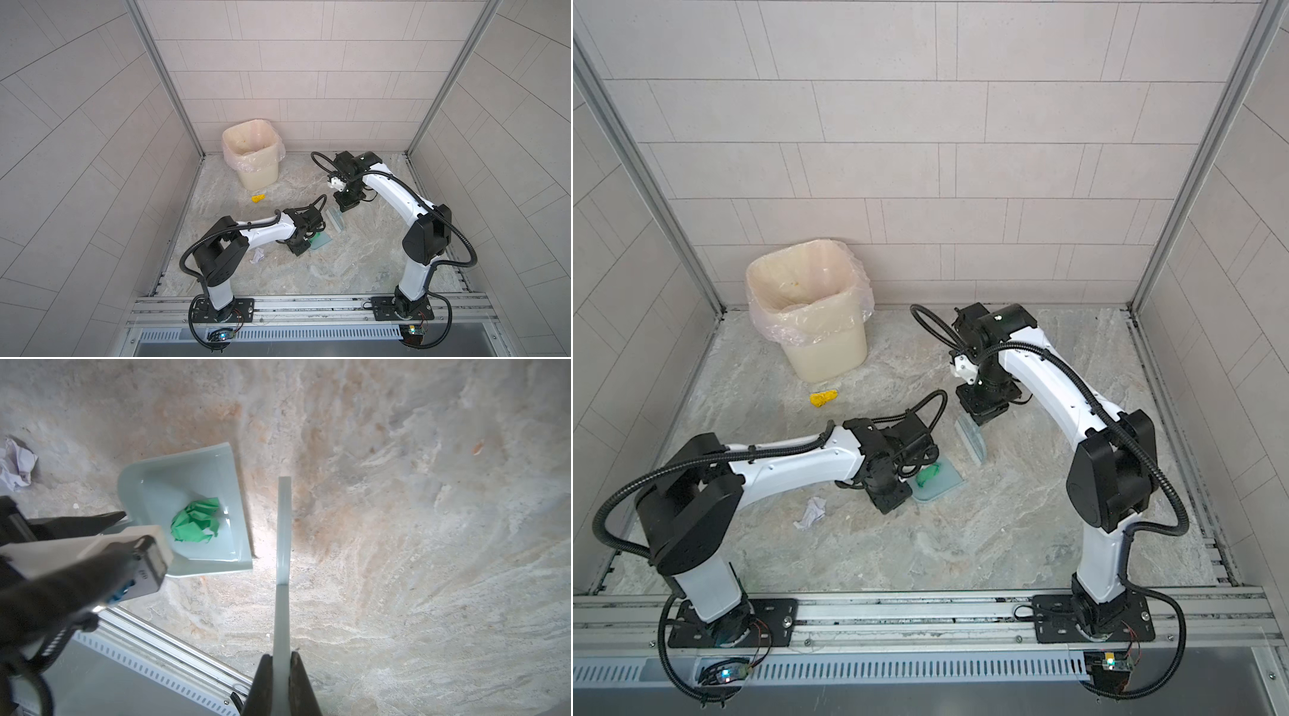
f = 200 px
Operator: Estimate the camera's range to the dustpan located at (161, 488). Report lengths in mm.
Robot: 229
Operator: Checking: how far is the green scrap located at (194, 521) from my camera right now? Report lengths in mm.
Robot: 218
Operator: I wonder if the spot at (262, 494) is further away from the camera than the spot at (56, 505).
Robot: No.
Operator: Give me the range from the camera to the spot at (225, 532). Report lengths in mm.
Robot: 243
Operator: Could you tell me how far apart the dustpan located at (161, 488) and the green scrap located at (194, 521) really are? Report lengths in mm.
Robot: 58
Operator: What is the depth value of the spot at (161, 557)? Report lengths in mm.
Robot: 151
Operator: From the camera, how far is the spot at (107, 674)? Report lengths in mm.
Robot: 400
Operator: How far is it from the spot at (262, 494) over to the spot at (225, 532)? Report lengths in mm.
Robot: 64
